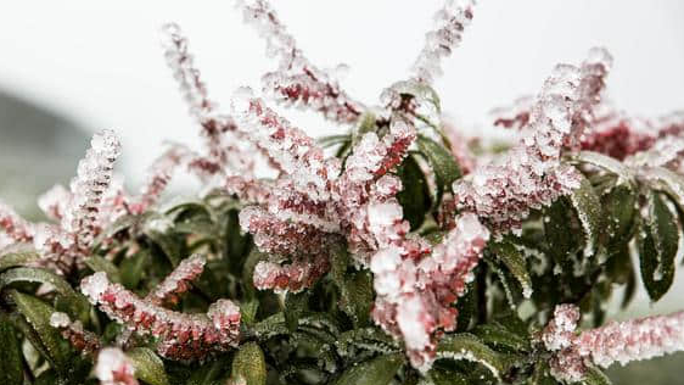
Question: What does the green leaf at (657, 247) measure across?
Answer: 0.017 m

Question: What does the frozen flower spike at (167, 321) measure across?
Answer: 0.016 m

Question: What's the biggest dimension of the frozen flower spike at (167, 321)?
Answer: 0.060 m

